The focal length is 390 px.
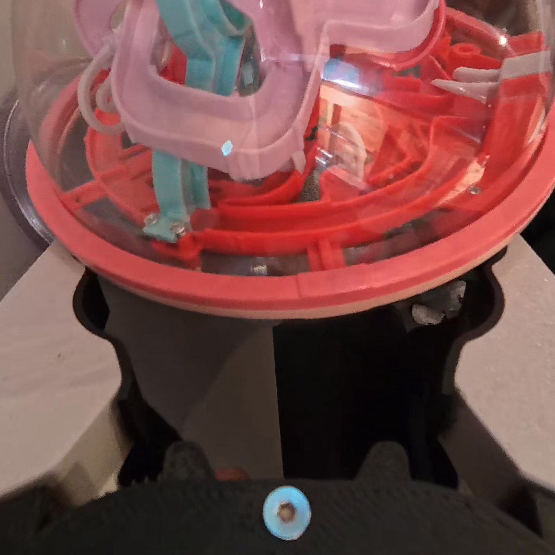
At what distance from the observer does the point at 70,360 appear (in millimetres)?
77

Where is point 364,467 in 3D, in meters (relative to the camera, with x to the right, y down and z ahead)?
(0.013, 0.028, 0.060)

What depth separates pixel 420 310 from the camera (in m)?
0.357

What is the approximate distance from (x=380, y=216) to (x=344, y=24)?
3.7 centimetres

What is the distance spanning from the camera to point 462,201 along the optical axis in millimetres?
80

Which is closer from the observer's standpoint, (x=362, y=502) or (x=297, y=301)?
(x=362, y=502)

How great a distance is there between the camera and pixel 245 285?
0.077m

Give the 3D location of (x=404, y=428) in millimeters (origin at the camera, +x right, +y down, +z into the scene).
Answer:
(108, 124, 331)

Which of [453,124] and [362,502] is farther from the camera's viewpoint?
[453,124]

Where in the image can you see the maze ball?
[277, 24]

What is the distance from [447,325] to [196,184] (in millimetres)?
335

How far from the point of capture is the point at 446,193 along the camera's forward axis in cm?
7.8

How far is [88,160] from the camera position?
3.49 inches

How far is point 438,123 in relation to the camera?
77 millimetres

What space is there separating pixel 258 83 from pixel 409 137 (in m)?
0.032

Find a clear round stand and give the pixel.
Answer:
(11,173)

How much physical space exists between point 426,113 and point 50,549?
0.092 m

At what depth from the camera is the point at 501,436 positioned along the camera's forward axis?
62 mm
